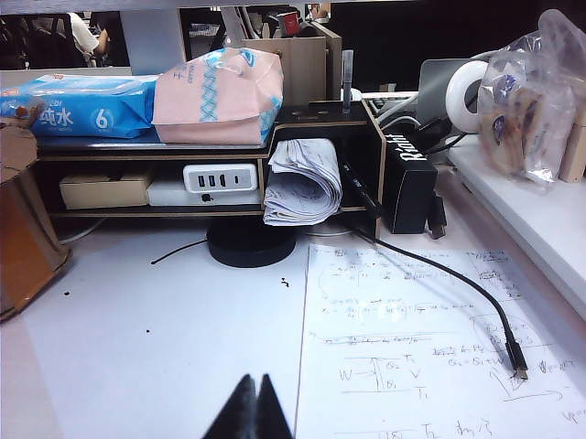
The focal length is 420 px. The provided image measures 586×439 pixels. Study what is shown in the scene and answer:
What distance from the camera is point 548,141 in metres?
0.44

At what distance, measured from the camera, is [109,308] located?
384 mm

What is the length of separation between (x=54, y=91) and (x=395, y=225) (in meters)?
0.40

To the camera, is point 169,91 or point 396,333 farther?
point 169,91

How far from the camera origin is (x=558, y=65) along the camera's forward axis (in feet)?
1.32

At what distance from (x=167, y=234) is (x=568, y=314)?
1.388 feet

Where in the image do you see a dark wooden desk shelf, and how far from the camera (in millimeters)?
(321, 137), 515 millimeters

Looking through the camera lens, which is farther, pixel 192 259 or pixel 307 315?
pixel 192 259

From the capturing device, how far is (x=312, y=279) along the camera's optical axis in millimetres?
415

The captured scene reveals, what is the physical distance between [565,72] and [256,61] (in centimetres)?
31.9

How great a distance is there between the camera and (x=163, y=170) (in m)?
0.49

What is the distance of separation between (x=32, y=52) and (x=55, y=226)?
9.059 ft

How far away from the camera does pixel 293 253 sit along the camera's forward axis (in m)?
0.46

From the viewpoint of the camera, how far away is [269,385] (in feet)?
0.99

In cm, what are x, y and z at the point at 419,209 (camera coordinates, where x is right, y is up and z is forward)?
(13.8, 0.9, 47.3)

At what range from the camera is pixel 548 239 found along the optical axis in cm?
36.4

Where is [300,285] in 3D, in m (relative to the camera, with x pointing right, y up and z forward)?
(0.002, -0.066, 0.407)

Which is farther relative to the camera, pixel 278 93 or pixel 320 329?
pixel 278 93
